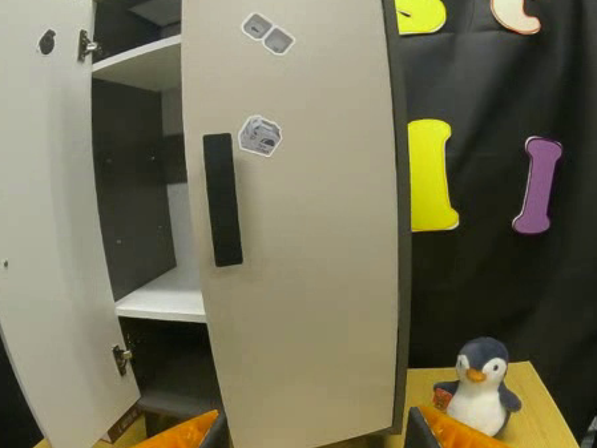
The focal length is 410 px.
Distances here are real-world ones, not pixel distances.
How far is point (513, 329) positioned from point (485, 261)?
250 mm

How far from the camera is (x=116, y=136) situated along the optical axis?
66.4 centimetres

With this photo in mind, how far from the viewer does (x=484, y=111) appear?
907 millimetres

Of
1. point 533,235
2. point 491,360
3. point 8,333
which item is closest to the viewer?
point 8,333

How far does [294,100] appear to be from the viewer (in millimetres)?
413

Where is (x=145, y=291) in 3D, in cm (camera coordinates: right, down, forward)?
(-29.0, 13.7, 71.3)

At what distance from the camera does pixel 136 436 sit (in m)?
0.66

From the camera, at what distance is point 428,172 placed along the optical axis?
955 mm

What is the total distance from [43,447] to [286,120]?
2.965ft

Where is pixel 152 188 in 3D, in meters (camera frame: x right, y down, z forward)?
(-0.299, -0.091, 0.787)

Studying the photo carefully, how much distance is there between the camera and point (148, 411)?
2.072ft

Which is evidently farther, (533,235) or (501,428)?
(533,235)

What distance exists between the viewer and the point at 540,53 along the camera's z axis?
845mm

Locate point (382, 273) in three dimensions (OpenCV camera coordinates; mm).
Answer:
(97, 64, 460)

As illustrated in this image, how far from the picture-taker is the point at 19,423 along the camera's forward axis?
76.7 cm

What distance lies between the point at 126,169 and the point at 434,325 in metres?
0.86

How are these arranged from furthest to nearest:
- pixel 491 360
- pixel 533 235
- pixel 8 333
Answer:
pixel 533 235 → pixel 491 360 → pixel 8 333

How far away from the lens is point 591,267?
0.90 metres

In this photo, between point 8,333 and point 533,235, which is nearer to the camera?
point 8,333

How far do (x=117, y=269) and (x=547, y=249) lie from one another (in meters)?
1.03

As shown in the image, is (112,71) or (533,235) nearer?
(112,71)

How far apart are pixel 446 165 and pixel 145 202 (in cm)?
70.2

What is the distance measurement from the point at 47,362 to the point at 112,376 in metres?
0.17
